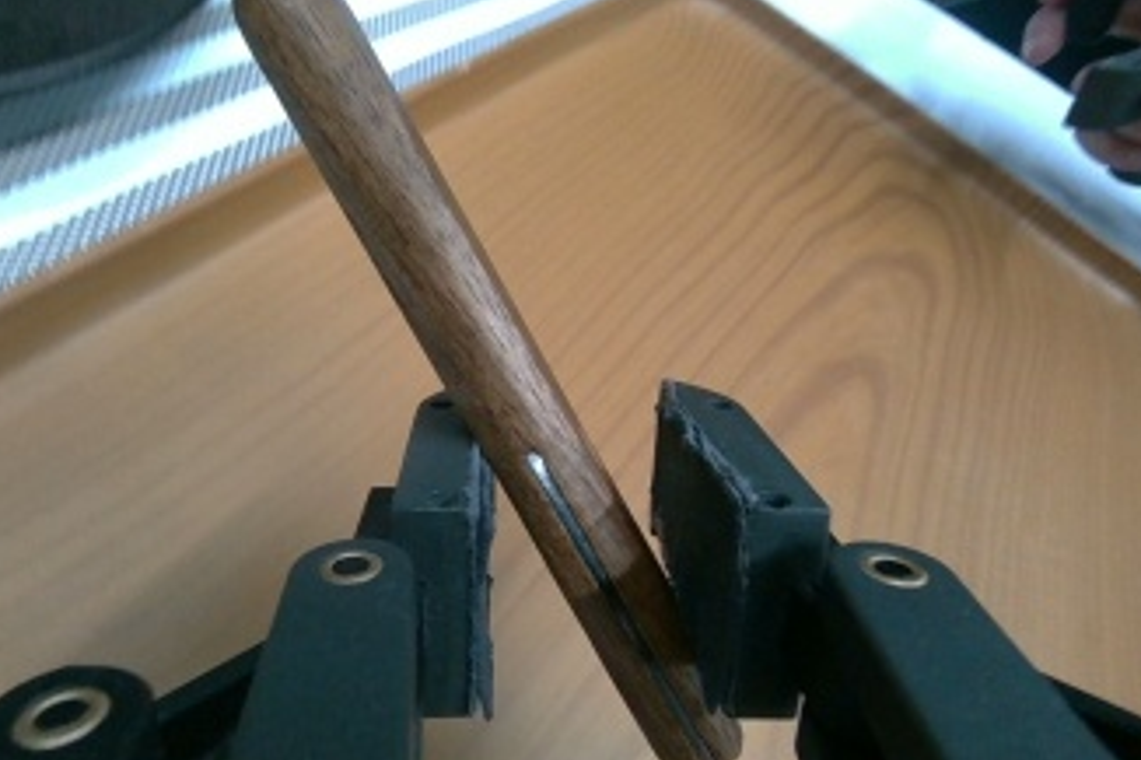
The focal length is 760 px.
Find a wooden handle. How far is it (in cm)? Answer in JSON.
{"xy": [309, 43], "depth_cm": 7.6}
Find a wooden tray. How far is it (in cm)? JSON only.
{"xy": [57, 492], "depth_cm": 12.2}
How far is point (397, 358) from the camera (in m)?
0.162
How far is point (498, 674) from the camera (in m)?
0.131
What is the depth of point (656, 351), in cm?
19.2
